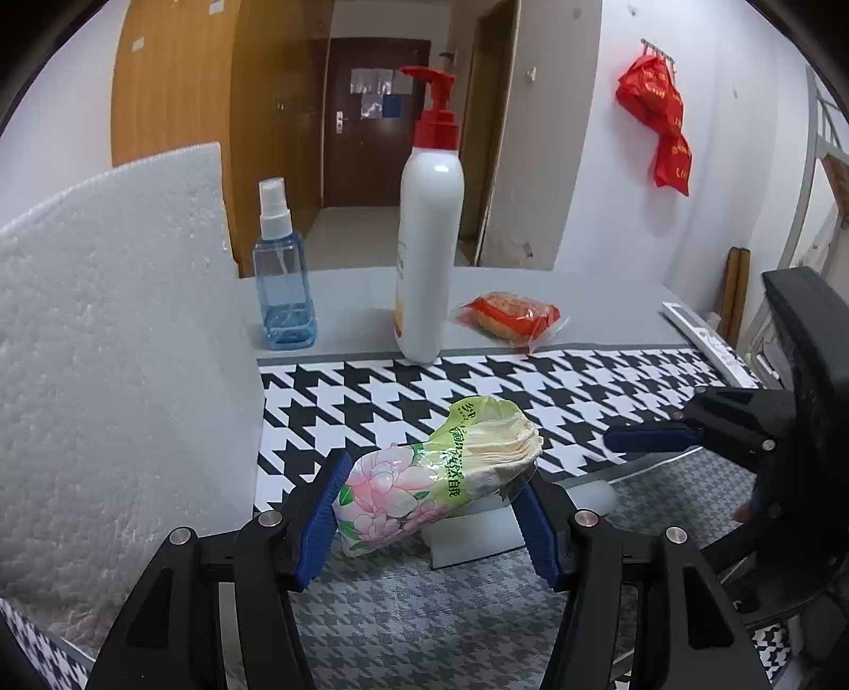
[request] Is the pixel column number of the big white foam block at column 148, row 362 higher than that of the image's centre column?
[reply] No
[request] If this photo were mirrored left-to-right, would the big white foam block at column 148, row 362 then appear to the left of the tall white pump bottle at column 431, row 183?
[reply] No
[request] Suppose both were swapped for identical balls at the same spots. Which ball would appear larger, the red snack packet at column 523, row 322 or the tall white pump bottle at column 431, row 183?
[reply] The tall white pump bottle
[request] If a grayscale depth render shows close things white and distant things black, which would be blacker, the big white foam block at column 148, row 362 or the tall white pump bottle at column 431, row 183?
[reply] The tall white pump bottle
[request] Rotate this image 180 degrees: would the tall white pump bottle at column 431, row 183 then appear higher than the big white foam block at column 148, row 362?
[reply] No
